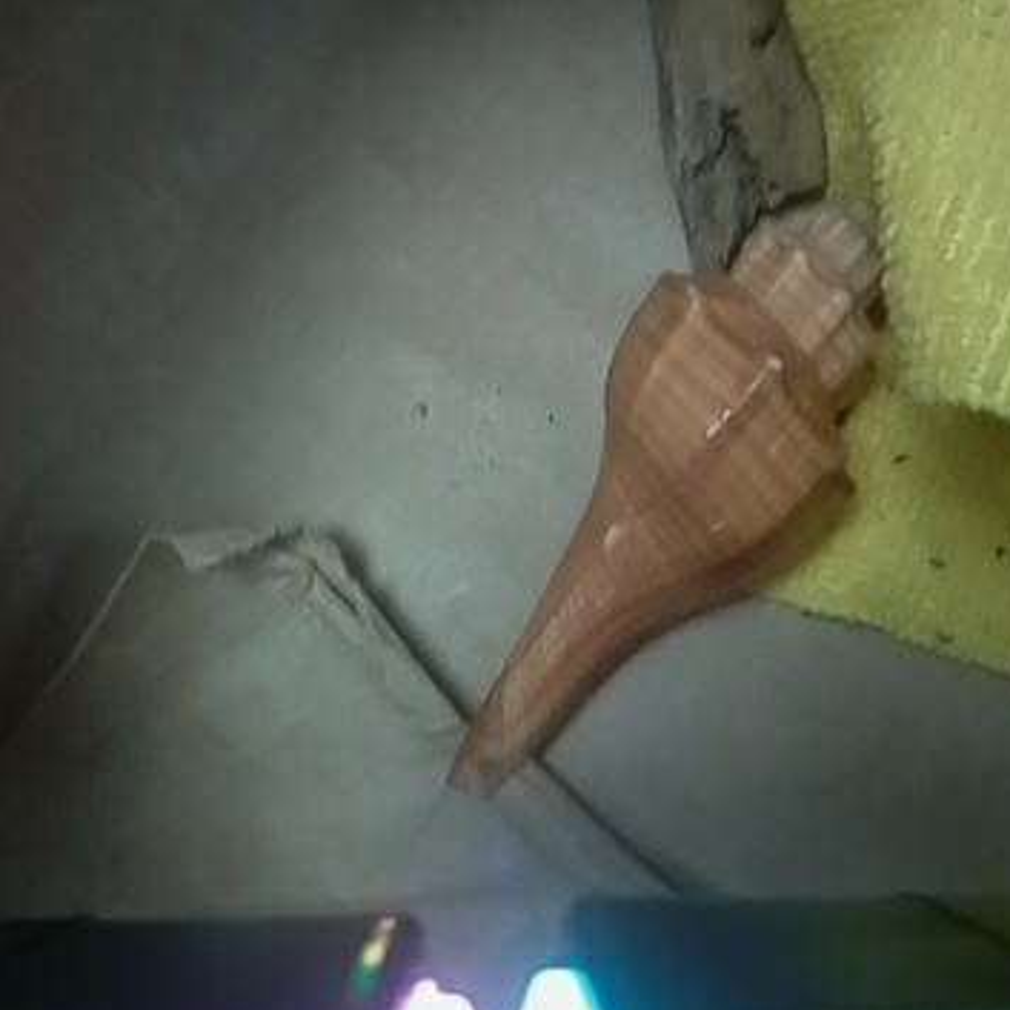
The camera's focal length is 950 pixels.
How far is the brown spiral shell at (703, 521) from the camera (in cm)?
11.8
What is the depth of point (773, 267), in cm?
10.9
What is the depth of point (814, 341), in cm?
10.7
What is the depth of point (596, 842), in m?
0.13
